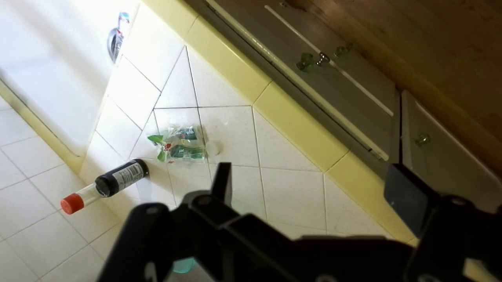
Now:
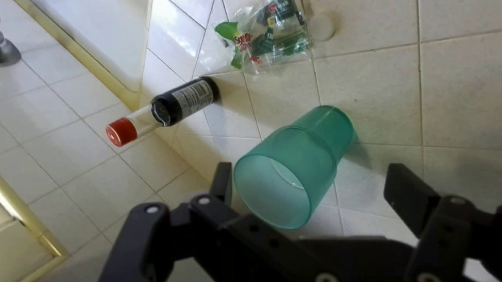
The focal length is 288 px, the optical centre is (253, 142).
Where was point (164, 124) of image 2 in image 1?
[105, 196]
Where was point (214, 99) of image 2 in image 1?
[144, 176]
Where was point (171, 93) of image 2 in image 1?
[111, 174]
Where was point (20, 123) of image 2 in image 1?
out of view
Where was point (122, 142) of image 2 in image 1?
[72, 211]
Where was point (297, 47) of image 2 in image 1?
[199, 155]
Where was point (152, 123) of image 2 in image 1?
[96, 195]
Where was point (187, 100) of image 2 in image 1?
[123, 179]
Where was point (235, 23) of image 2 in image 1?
[161, 136]
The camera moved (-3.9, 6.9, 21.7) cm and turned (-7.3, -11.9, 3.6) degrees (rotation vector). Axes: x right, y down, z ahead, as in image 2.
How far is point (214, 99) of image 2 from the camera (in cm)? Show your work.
Match in image 1: (144, 176)
Lens distortion: small
Without the rotation = (144, 176) rotated by (7.3, 11.9, -3.6) degrees = (210, 143)
Disparity in y = 143 - 99 = 44 px
Pixels from centre = 143 - 142 = 1 px
Depth = (focal length * move down - pixels from centre * move ahead) / disparity = (288 * 6.9 - 1 * 21.7) / 44 = (1987.2 - 21.7) / 44 = 1965.5 / 44 = 44.7 cm
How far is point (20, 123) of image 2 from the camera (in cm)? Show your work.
Match in image 1: out of view, so can't triangulate
Estimated depth ≈ 52.1 cm
